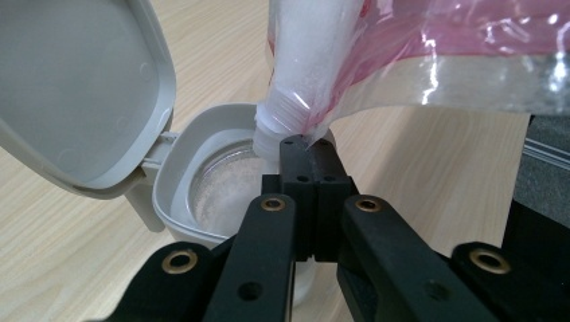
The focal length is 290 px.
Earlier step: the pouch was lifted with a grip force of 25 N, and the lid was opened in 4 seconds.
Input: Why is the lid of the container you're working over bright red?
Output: It isn't red; the lid is light grey.
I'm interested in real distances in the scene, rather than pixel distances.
Input: How much distance lies between the spot at 136,90 and the spot at 127,167, point to point? Tell me briefly.
Output: roughly 0.035 meters
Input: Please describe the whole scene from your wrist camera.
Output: Your black gripper is at a pink and clear plastic pouch with a white spout, held over an open light grey container. The container's hinged lid is flipped back to the left, and there is some pale material inside. Everything is above a light wood-grain table, with a dark area at the right edge.
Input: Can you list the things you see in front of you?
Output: Open lidded container, pink-and-clear pouch, black gripper, wooden table
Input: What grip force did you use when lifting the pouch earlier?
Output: You lifted the pouch with a grip force of 25 N.
Input: what is distance between the spout located at 278,124 and the open jar located at 203,195
Tell me briefly.
Output: Close to 0.052 meters.
